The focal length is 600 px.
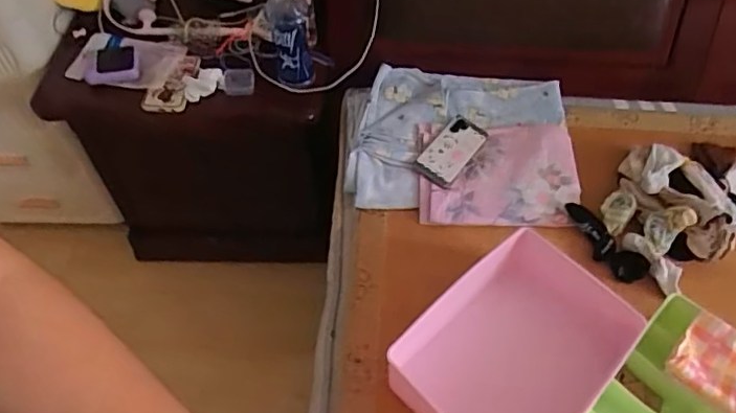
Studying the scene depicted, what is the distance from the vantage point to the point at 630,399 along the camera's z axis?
0.81m

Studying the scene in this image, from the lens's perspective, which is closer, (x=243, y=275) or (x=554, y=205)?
(x=554, y=205)

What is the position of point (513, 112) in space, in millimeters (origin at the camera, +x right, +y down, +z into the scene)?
(295, -190, 1180)

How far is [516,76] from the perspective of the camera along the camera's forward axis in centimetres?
121.5

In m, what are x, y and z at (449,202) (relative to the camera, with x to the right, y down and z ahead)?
(0.148, -0.008, 1.058)

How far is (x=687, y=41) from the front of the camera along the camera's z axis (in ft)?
4.06

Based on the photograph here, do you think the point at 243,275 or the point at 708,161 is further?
the point at 243,275

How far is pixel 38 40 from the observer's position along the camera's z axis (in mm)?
1210

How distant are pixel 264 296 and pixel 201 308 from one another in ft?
0.48

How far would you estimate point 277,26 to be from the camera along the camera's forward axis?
1056 millimetres

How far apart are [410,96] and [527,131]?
236 mm

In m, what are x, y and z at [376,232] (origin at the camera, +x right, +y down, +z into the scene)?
(0.018, 0.044, 1.035)

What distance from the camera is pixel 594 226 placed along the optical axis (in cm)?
101.9

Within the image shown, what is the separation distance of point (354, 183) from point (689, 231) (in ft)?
1.93

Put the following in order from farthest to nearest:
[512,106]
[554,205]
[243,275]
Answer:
1. [243,275]
2. [512,106]
3. [554,205]

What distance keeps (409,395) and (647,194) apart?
0.57 m

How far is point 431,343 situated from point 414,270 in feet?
0.43

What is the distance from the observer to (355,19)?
1.37 metres

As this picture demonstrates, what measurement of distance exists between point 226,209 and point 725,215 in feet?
3.29

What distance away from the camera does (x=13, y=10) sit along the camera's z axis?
117.1 centimetres

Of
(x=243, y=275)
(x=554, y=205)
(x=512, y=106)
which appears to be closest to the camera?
(x=554, y=205)

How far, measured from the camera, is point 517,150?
3.606ft

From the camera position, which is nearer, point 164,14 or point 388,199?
point 388,199
